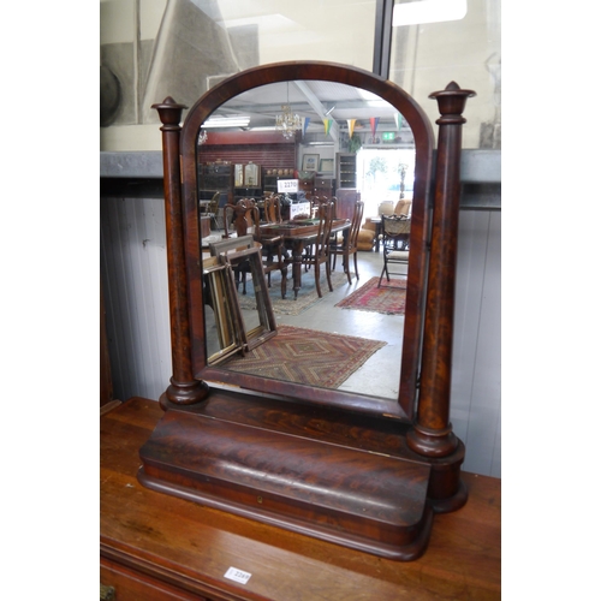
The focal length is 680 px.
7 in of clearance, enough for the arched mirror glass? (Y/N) N
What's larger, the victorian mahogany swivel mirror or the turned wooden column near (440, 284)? the victorian mahogany swivel mirror
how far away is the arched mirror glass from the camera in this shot 47.2 in
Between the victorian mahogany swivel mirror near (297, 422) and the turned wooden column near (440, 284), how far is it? 15.0 in
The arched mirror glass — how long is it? 22.9 in
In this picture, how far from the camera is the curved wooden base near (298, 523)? 45.2 in
